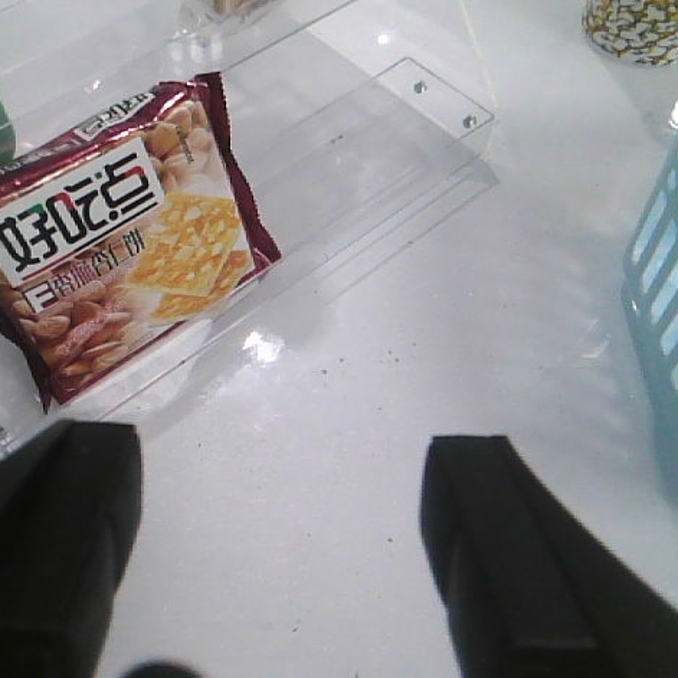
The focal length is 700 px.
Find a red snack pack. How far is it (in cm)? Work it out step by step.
Location: (118, 231)
Edge pixels: (61, 136), (166, 333)
Span in the image = sqrt((166 - 61)^2 + (333 - 136)^2) = 223 px
True span ≈ 11.2 cm
Distance = focal length * true span / span in the image = 700 * 11.2 / 223 = 35.2 cm
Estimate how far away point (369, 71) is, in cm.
51.8
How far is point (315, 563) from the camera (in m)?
0.331
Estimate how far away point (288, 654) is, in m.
0.311
